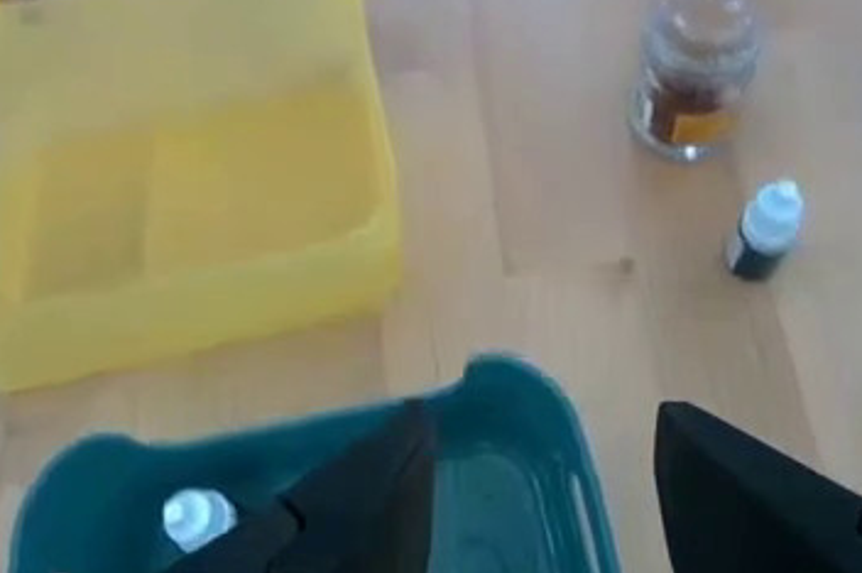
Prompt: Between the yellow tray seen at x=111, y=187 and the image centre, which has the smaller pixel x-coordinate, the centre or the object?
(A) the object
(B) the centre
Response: (A) the object

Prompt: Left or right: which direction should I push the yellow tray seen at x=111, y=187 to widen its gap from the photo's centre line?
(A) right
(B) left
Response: (B) left

